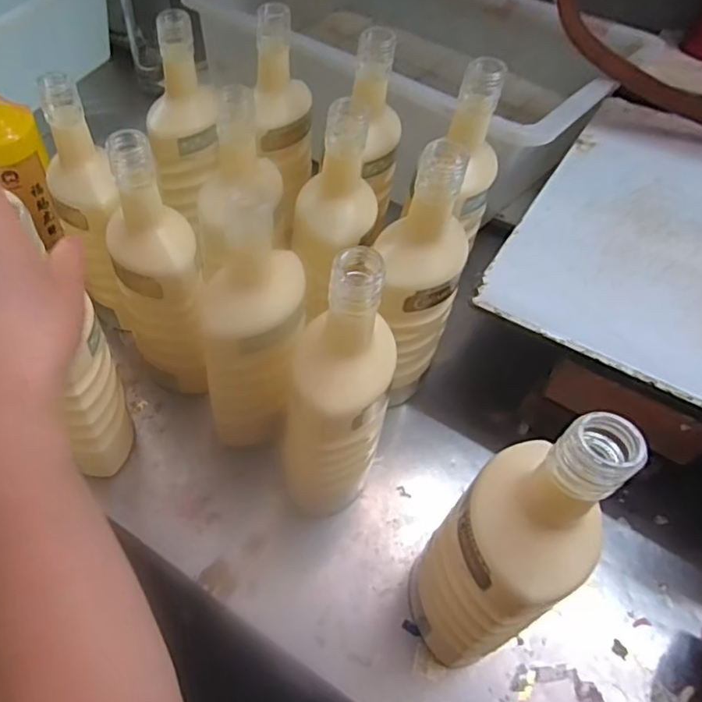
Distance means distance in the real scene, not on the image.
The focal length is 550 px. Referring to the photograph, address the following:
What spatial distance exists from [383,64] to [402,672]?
1.590 feet

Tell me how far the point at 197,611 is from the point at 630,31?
853 millimetres

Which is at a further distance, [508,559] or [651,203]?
[651,203]

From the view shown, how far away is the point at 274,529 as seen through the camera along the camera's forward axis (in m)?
0.475

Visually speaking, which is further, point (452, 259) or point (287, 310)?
point (452, 259)

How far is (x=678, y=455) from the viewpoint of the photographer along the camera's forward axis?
1.591ft

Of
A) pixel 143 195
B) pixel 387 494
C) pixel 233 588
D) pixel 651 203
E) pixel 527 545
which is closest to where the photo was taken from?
pixel 527 545

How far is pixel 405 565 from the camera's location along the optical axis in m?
0.459

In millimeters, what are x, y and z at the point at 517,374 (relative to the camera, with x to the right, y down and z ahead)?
(171, 28, 646)

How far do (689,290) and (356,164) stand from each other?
0.307 m

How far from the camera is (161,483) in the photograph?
19.05 inches

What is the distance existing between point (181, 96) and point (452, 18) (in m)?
0.527

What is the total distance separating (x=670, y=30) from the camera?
0.835 m

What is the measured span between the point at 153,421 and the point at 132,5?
25.52 inches

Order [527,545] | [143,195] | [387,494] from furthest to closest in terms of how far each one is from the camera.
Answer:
1. [387,494]
2. [143,195]
3. [527,545]

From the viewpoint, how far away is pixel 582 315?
49.1cm

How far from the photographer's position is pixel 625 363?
0.463 m

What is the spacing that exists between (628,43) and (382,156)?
445 mm

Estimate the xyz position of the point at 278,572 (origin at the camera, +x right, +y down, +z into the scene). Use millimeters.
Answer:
(-65, 186, 452)

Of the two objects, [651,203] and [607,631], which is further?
[651,203]

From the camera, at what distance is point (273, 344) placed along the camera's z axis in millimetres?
405

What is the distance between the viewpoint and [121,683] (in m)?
0.256

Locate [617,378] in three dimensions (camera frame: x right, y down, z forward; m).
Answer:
(0.196, 0.022, 0.466)
